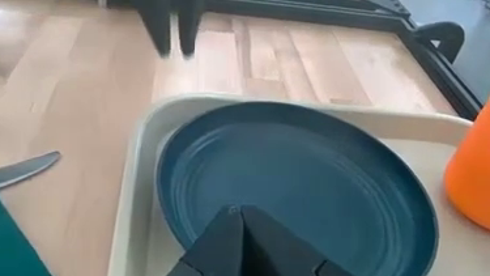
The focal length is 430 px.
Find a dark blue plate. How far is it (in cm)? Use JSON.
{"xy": [271, 155], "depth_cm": 35.0}
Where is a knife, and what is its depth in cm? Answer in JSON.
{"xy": [9, 174], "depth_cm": 31.7}
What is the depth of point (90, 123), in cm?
37.5
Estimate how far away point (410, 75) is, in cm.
51.8
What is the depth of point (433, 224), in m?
0.286
